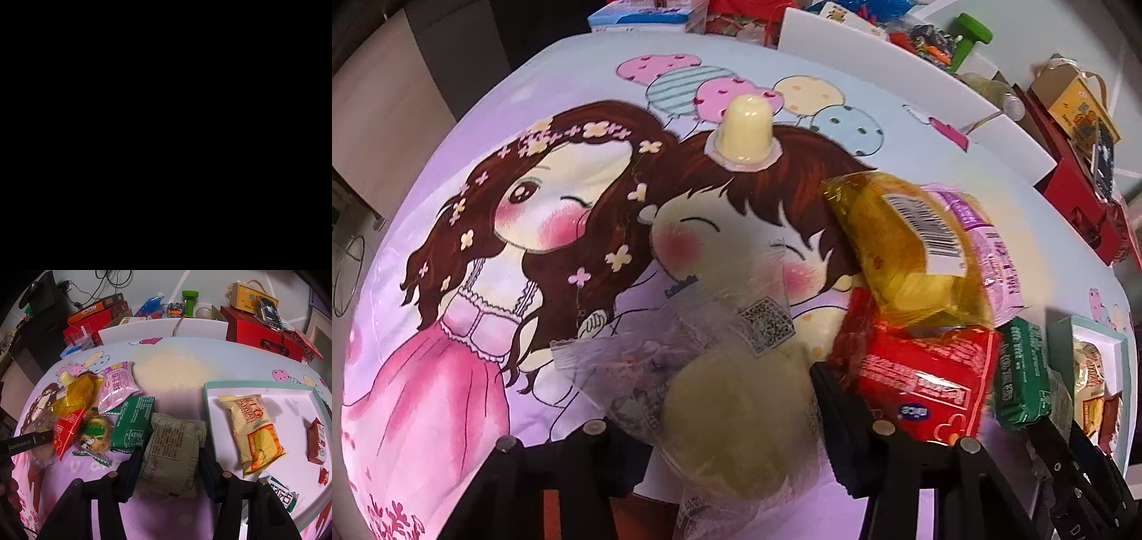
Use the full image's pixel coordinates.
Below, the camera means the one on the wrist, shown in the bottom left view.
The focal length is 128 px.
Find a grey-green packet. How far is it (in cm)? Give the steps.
Pixel: (173, 452)
Edges: (145, 451), (198, 461)
Size in the image = √((198 − 145)² + (461 − 451)²) = 54 px
True size ≈ 4.7 cm
Distance = focal length × true size / size in the image = 128 × 4.7 / 54 = 11.1 cm
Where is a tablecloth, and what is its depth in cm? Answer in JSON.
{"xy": [170, 369], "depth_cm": 21.2}
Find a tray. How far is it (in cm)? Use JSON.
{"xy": [259, 386], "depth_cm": 15.7}
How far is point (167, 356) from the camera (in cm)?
23.4
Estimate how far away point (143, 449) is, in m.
0.117
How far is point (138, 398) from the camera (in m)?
0.157
